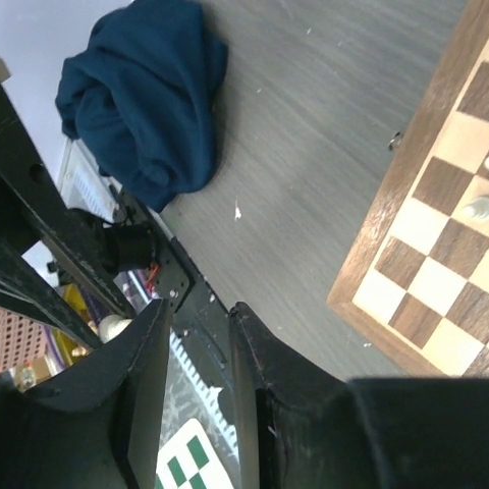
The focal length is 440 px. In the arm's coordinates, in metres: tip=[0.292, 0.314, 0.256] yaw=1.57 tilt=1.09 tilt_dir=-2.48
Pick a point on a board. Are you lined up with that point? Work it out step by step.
Board: pixel (460, 272)
Going straight down, the gripper lands at: (450, 256)
Error right in the image ~ 0.007 m
Error up in the image ~ -0.010 m
Image right, in the arm's axes = (cos(yaw), sin(yaw)) = (cos(1.57), sin(1.57)) = (0.001, 1.000)
Image up, in the arm's axes = (-sin(yaw), cos(yaw)) = (-1.000, 0.001)
Move = error right * image right + error up * image up = 0.007 * (0.001, 1.000) + (-0.010) * (-1.000, 0.001) = (0.010, 0.007) m
New position = tip + move = (0.292, 0.314) + (0.010, 0.007) = (0.302, 0.321) m
Distance to move = sqrt(0.010**2 + 0.007**2) = 0.012 m
Lined up (within 0.02 m)? 0.012 < 0.02, so yes
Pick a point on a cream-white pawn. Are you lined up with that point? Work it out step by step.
Cream-white pawn: pixel (482, 209)
Going straight down, the gripper lands at: (450, 256)
Error right in the image ~ 0.020 m
Error up in the image ~ 0.031 m
Image right, in the arm's axes = (cos(yaw), sin(yaw)) = (cos(1.57), sin(1.57)) = (0.001, 1.000)
Image up, in the arm's axes = (-sin(yaw), cos(yaw)) = (-1.000, 0.001)
Move = error right * image right + error up * image up = 0.020 * (0.001, 1.000) + 0.031 * (-1.000, 0.001) = (-0.031, 0.020) m
New position = tip + move = (0.292, 0.314) + (-0.031, 0.020) = (0.261, 0.334) m
Distance to move = sqrt((-0.031)**2 + 0.020**2) = 0.037 m
Lined up (within 0.02 m)? 0.037 >= 0.02, so no
